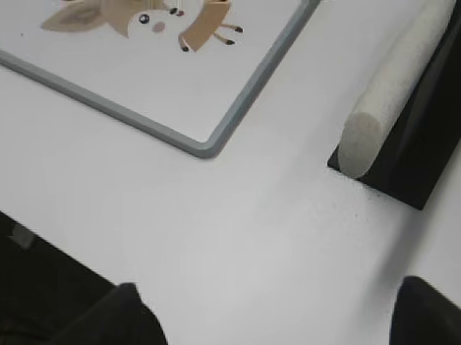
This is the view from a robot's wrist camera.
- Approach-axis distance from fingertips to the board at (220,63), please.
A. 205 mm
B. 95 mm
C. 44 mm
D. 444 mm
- D
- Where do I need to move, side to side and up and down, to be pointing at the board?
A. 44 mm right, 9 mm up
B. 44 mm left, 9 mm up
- B
